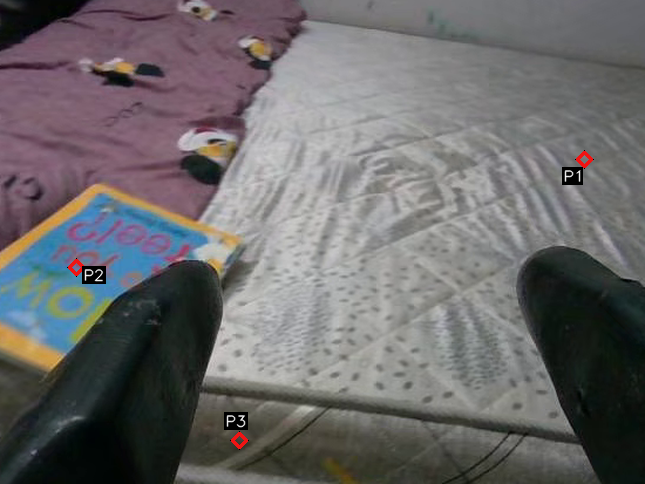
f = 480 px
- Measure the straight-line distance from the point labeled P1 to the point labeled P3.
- Roughly 72.2 cm
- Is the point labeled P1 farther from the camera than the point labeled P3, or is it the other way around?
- The point labeled P1
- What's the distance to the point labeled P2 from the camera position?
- Roughly 41.3 cm
